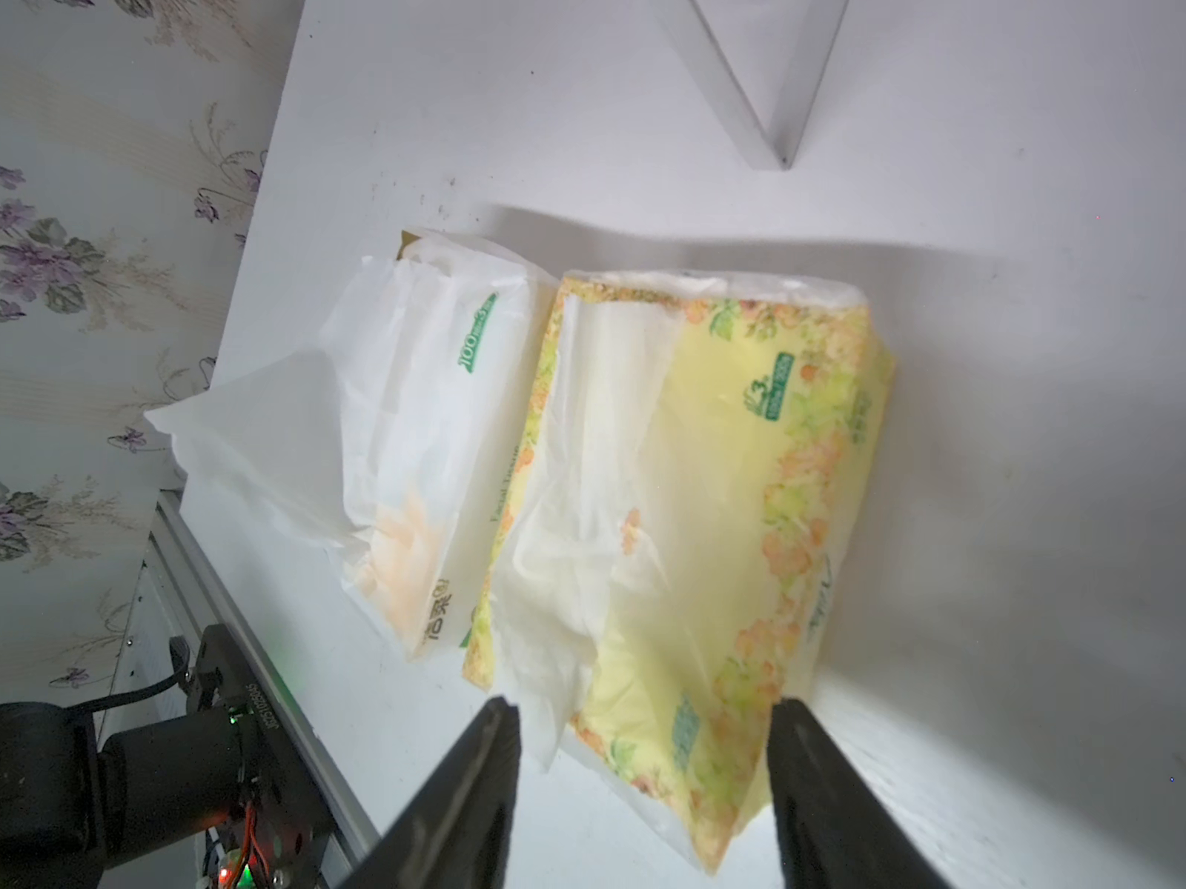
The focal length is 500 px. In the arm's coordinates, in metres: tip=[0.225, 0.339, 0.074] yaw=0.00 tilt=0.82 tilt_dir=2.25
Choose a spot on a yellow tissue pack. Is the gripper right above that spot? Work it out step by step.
Yellow tissue pack: at (711, 390)
Where the gripper would land: (676, 702)
Offset right in the image ~ 0.005 m
Offset up in the image ~ 0.065 m
Image right, in the arm's axes = (cos(yaw), sin(yaw)) = (cos(0.00), sin(0.00)) = (1.000, 0.000)
Image up, in the arm's axes = (-sin(yaw), cos(yaw)) = (0.000, 1.000)
Move = offset right * image right + offset up * image up = 0.005 * (1.000, 0.000) + 0.065 * (0.000, 1.000) = (0.005, 0.065) m
Target = tip + move = (0.225, 0.339) + (0.005, 0.065) = (0.230, 0.404) m
Distance to move = sqrt(0.005**2 + 0.065**2) = 0.065 m
Lined up (within 0.02 m)? 0.065 >= 0.02, so no
